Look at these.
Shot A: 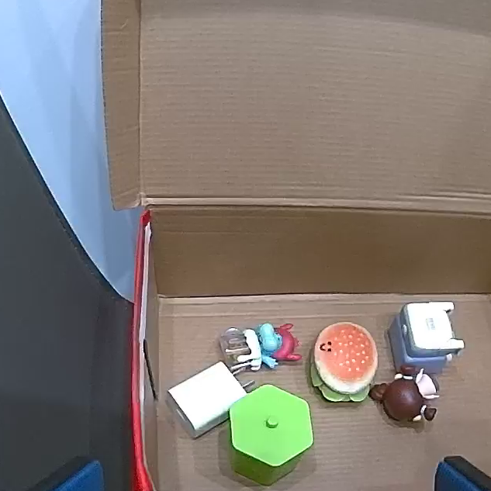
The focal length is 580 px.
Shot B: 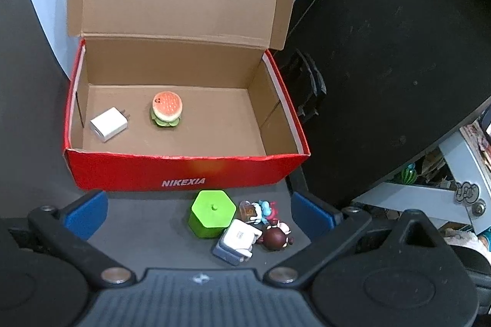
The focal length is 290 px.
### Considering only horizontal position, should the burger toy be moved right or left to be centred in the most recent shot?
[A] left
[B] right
B

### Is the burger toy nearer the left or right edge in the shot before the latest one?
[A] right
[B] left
A

